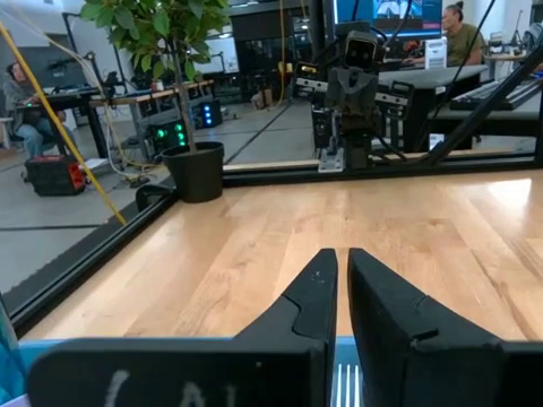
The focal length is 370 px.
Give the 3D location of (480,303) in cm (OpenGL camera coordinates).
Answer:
(20.5, -9.8, -33.9)

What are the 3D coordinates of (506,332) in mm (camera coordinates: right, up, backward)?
(205, -113, -299)

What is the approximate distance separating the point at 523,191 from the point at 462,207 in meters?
0.12

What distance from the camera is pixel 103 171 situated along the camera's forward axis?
4.62 meters

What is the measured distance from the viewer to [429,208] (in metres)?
0.56

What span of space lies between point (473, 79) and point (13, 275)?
9.053ft

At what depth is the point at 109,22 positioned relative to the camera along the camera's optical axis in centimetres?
57.9

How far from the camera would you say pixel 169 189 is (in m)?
0.73

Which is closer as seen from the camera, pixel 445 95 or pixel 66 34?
pixel 445 95

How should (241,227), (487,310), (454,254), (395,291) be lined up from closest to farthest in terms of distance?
(395,291) < (487,310) < (454,254) < (241,227)

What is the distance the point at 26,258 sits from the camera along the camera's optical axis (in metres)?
2.65

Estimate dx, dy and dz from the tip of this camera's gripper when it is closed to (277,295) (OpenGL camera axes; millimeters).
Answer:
(-13, -81, -296)

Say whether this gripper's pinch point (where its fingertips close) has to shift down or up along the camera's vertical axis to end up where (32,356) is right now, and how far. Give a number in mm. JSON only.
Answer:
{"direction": "down", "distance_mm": 116}

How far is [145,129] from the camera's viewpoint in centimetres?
502.8

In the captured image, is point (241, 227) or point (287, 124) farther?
point (287, 124)

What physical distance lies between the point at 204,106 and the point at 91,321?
522.9 centimetres

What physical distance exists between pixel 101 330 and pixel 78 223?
311.3 cm

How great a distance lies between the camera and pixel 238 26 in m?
5.00

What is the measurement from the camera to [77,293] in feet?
1.54

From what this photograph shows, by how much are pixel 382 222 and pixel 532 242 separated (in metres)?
0.19

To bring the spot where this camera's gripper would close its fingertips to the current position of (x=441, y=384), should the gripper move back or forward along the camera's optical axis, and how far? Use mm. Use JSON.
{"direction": "back", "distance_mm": 63}

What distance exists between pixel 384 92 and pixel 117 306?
1.538 ft

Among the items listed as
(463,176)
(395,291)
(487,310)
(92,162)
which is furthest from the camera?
(92,162)

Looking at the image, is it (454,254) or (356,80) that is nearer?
(454,254)

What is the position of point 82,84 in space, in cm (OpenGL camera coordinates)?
(-208.9, 132.5, -426.2)

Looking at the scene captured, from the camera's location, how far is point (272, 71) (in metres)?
5.24

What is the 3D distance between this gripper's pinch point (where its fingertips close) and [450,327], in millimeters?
50
